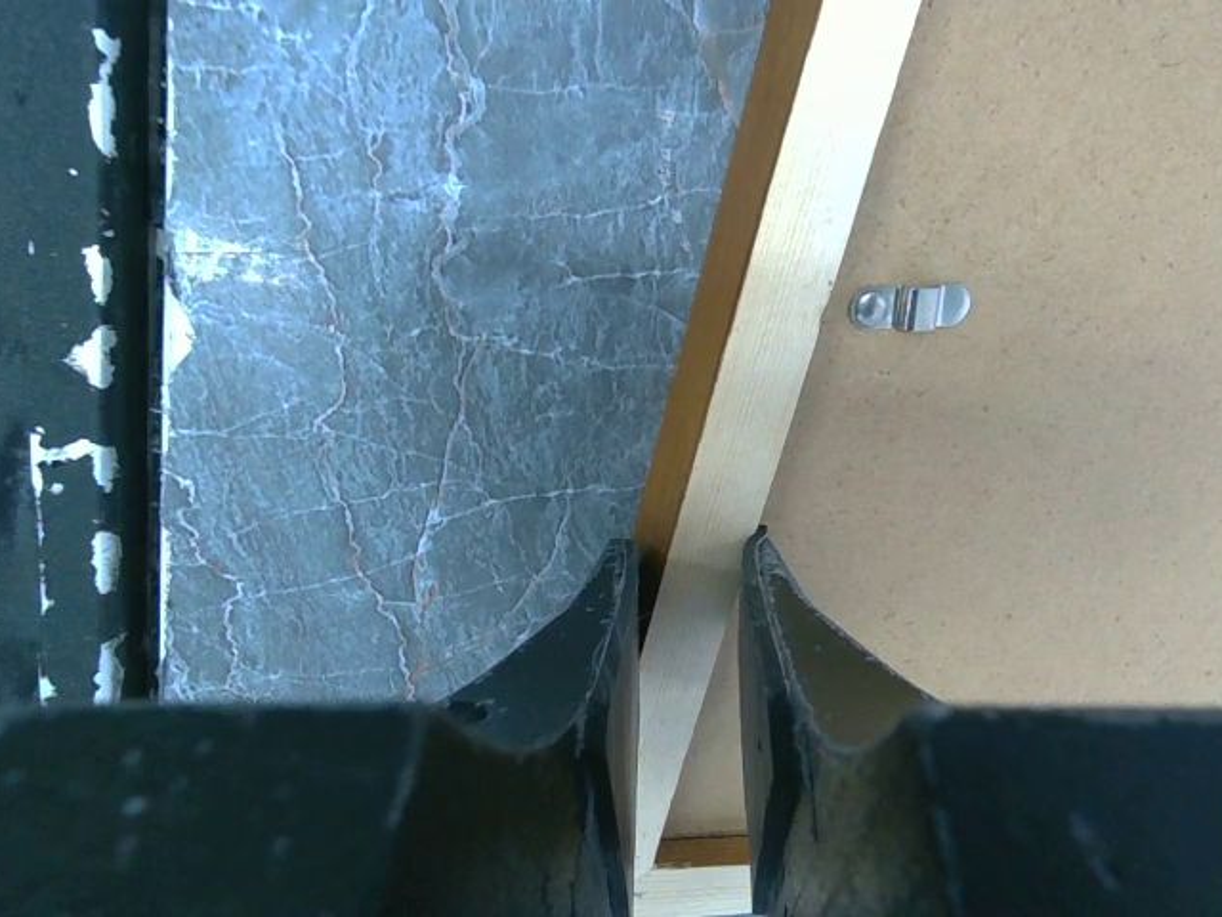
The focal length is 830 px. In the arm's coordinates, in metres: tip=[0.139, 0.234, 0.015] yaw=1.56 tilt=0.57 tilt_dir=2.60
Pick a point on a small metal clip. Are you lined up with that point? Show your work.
Small metal clip: at (888, 306)
Where the gripper would land: (693, 554)
Error right in the image ≈ 0.035 m
Error up in the image ≈ 0.042 m
Image right, in the arm's axes = (cos(yaw), sin(yaw)) = (cos(1.56), sin(1.56)) = (0.011, 1.000)
Image up, in the arm's axes = (-sin(yaw), cos(yaw)) = (-1.000, 0.011)
Move = error right · image right + error up · image up = 0.035 · (0.011, 1.000) + 0.042 · (-1.000, 0.011) = (-0.042, 0.035) m
Goal = tip + move = (0.139, 0.234) + (-0.042, 0.035) = (0.097, 0.269) m
Distance to move = √((-0.042)² + 0.035²) = 0.055 m
Lined up (within 0.02 m)? 0.055 ≥ 0.02, so no
